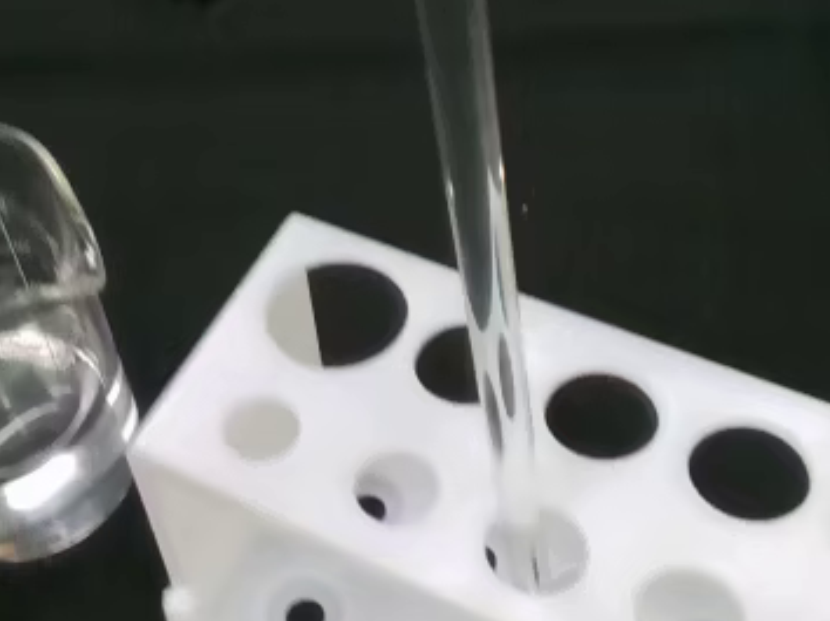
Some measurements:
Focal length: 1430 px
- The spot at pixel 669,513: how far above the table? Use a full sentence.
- Measured up from the table, the spot at pixel 669,513 is at 3.5 inches.
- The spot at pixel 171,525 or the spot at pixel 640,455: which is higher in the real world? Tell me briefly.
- The one that's higher is the spot at pixel 640,455.
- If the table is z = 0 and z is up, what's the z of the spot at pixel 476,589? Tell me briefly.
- The spot at pixel 476,589 is 3.5 inches above the table.
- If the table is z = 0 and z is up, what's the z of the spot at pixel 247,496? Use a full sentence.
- Measured up from the table, the spot at pixel 247,496 is at 3.5 inches.
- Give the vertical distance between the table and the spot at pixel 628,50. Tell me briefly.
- The spot at pixel 628,50 is 0.0 inches above the table.
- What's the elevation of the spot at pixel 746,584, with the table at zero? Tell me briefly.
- The spot at pixel 746,584 is 3.5 inches above the table.
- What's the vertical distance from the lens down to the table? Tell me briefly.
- The camera is 13.2 inches above the table.
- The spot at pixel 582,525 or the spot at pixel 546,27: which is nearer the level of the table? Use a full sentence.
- Of the spot at pixel 582,525 and the spot at pixel 546,27, the spot at pixel 546,27 is lower.
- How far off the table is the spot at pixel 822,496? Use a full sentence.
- Measured up from the table, the spot at pixel 822,496 is at 3.5 inches.
